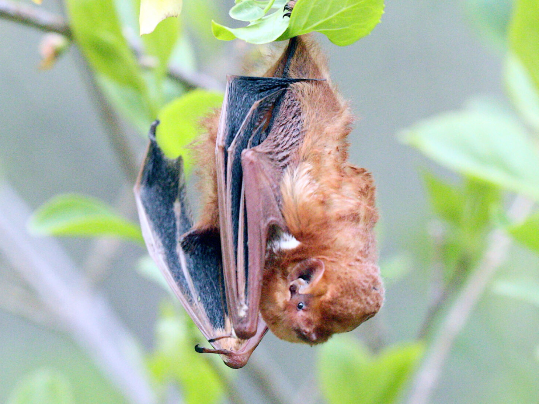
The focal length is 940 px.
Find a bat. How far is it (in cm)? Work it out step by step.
Pixel: (268, 213)
Edges: (244, 364), (292, 38)
Span in the image = sqrt((292 - 244)^2 + (364 - 38)^2) = 330 px
Real span ≈ 6.1 cm
Depth = focal length * real span / span in the image = 940 * 6.1 / 330 = 17.4 cm
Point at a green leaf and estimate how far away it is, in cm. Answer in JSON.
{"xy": [485, 151], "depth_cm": 20.5}
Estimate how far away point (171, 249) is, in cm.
19.2
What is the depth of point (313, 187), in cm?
17.1
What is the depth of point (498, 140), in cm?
20.6
